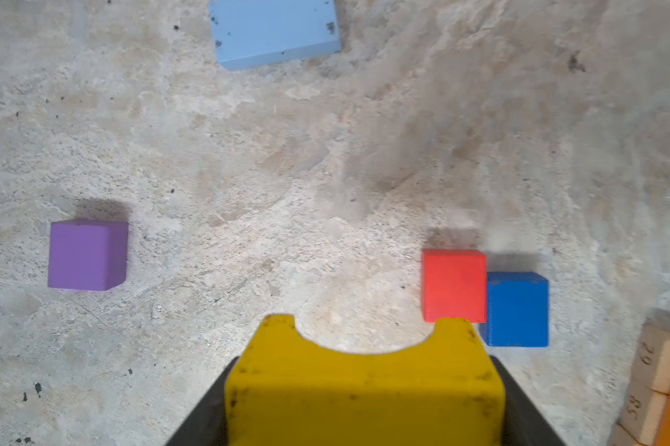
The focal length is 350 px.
[request] The yellow arched wooden block at (318, 405) is staying where it is; to get the red cube at (454, 276) there, must it go farther from the camera or closer to it?
Options: farther | closer
[reply] closer
[request] Measured against the yellow arched wooden block at (318, 405), does the blue cube at (517, 291) sit left or right in the frame?
Options: right | left
[reply] right
[request] The yellow arched wooden block at (318, 405) is the goal; which way does the blue cube at (517, 291) move relative to the camera: farther or closer?
Options: closer | farther
[reply] closer
[request] Is the blue cube at (517, 291) too wide for a 2 in grip?
Options: Yes | No
[reply] No
[request] Tell me whether the yellow arched wooden block at (318, 405) is left or right of the red cube at (454, 276) in the image.
Options: left | right
[reply] left
